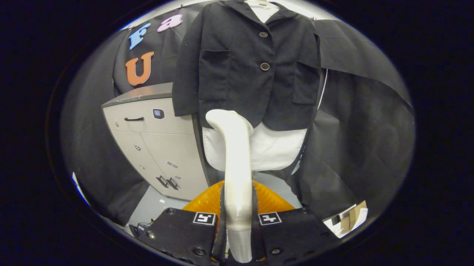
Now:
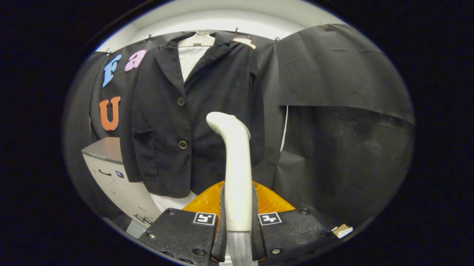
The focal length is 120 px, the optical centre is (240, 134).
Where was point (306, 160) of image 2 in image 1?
[341, 123]
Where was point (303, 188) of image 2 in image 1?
[334, 151]
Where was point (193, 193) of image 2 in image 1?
[262, 126]
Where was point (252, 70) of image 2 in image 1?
[315, 32]
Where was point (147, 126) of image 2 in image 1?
[224, 48]
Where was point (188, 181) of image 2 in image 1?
[263, 106]
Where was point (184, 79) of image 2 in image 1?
[263, 21]
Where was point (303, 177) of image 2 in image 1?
[335, 139]
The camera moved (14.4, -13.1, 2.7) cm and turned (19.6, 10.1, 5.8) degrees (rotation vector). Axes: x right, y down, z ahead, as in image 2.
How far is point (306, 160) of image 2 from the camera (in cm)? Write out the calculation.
Same point in image 1: (341, 123)
Lens distortion: too large to triangulate
Depth by eye ≈ 70.9 cm
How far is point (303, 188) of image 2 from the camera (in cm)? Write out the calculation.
Same point in image 1: (334, 151)
Lens distortion: too large to triangulate
Depth by eye ≈ 69.2 cm
